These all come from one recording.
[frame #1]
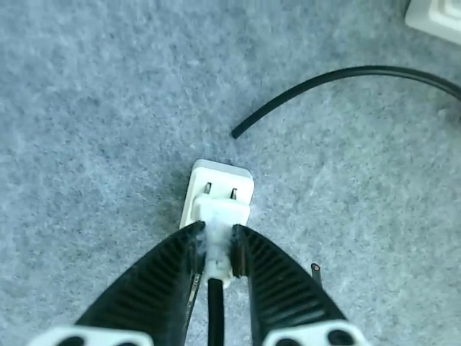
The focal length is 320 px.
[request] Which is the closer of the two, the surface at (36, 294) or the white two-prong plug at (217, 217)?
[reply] the white two-prong plug at (217, 217)
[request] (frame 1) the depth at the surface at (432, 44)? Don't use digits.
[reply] thirteen centimetres
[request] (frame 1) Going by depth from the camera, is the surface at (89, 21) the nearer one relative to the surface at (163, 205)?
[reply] yes
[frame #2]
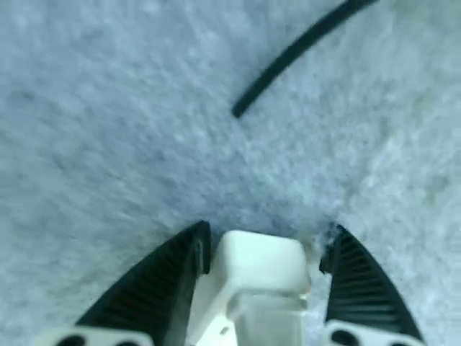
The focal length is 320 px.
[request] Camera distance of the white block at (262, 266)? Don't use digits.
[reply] eleven centimetres
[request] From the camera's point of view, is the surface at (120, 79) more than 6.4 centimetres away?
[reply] yes
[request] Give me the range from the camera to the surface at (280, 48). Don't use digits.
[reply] eleven centimetres
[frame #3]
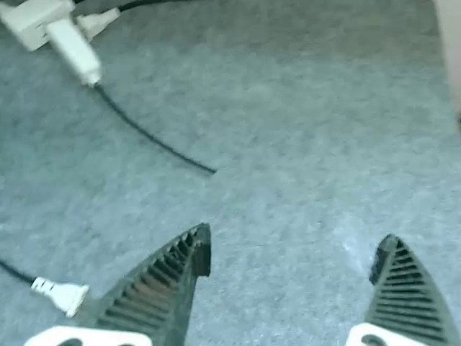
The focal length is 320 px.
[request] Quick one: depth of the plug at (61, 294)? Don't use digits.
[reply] twenty-five centimetres
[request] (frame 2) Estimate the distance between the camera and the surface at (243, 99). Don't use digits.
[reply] twelve centimetres
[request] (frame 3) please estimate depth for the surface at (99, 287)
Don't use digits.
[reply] twenty-seven centimetres
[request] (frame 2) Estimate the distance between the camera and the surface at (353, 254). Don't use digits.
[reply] eleven centimetres
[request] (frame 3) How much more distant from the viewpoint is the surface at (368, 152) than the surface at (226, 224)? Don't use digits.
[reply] five centimetres
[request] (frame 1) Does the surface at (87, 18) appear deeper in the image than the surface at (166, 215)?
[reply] no
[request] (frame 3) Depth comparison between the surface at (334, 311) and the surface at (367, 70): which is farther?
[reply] the surface at (367, 70)
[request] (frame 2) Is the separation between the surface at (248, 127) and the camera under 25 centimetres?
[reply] yes
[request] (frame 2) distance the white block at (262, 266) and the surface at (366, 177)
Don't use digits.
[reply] six centimetres
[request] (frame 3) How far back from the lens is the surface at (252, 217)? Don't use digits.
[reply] thirty-one centimetres
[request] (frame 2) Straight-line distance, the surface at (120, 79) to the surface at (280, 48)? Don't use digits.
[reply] six centimetres
